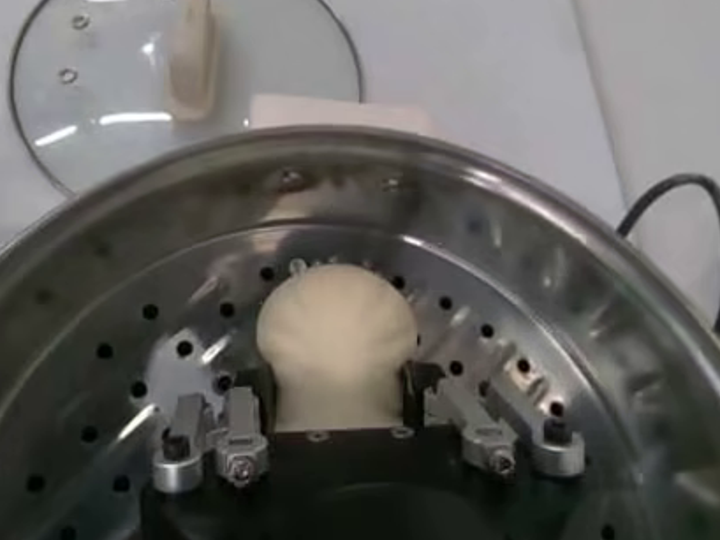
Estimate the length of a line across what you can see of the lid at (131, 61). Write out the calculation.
Real size ~ 27.0 cm
Endpoints: (11, 101), (319, 0)
Size in pixels = sqrt((319 - 11)**2 + (101 - 0)**2) = 324 px
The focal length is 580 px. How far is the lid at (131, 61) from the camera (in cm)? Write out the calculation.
Distance from the camera = focal length * real size / size in pixels = 580 * 27.0 / 324 = 48.3 cm
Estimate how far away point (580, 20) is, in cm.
55.8
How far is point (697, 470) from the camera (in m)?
0.205
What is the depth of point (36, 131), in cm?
44.4
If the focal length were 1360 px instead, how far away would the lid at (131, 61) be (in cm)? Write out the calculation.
Distance from the camera = focal length * real size / size in pixels = 1360 * 27.0 / 324 = 113.3 cm
